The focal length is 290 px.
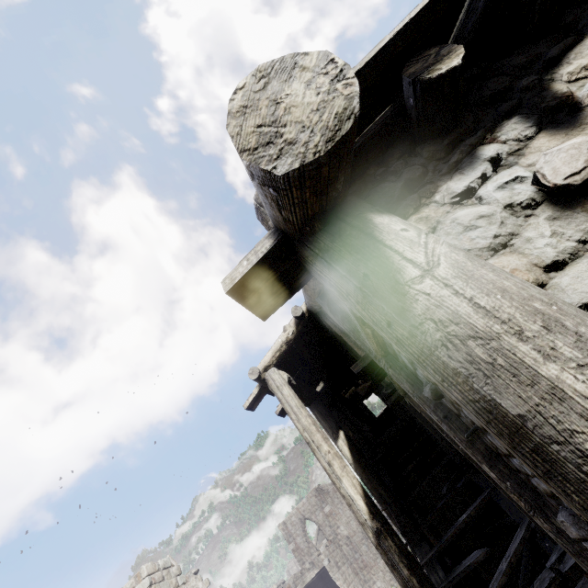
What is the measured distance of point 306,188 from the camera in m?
1.27

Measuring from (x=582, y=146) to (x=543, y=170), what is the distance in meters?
0.15

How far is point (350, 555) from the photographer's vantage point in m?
28.7

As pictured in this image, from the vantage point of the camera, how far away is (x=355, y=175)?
75.9 inches

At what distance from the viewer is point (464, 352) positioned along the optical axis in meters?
1.09

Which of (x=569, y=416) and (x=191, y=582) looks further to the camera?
(x=191, y=582)

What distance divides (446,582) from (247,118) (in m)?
7.88

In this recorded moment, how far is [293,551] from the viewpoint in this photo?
1211 inches

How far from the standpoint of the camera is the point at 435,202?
1.60 metres

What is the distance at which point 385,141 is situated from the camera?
6.35 ft

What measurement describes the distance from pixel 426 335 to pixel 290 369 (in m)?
7.84

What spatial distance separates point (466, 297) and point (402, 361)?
2255mm

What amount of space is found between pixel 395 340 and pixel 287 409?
5.78 metres

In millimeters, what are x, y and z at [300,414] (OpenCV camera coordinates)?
(150, 2626, 6391)

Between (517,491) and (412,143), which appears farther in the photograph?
(517,491)

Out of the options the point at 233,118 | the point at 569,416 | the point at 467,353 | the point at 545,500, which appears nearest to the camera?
the point at 569,416

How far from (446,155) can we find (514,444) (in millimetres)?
1521

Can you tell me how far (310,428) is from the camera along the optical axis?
617 centimetres

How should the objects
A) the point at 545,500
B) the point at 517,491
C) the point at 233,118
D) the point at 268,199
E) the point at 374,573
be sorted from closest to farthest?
1. the point at 233,118
2. the point at 268,199
3. the point at 545,500
4. the point at 517,491
5. the point at 374,573

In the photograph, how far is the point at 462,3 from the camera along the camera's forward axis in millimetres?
1819

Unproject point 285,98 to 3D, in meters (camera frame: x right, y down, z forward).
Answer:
(-0.04, -0.79, 1.18)

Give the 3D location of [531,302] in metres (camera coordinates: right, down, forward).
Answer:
(0.84, 0.03, 1.04)

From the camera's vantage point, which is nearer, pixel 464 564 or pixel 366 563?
pixel 464 564
